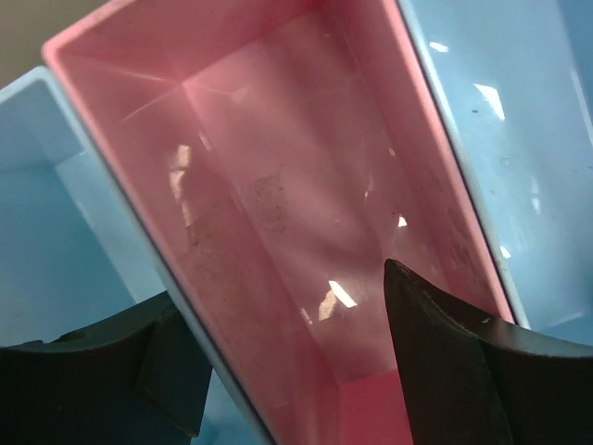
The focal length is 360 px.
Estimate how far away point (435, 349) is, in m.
0.090
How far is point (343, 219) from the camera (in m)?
0.157
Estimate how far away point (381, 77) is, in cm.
10.9
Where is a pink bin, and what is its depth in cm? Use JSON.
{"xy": [269, 132], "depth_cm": 14.9}
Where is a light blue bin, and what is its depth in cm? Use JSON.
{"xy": [77, 260], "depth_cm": 15.4}
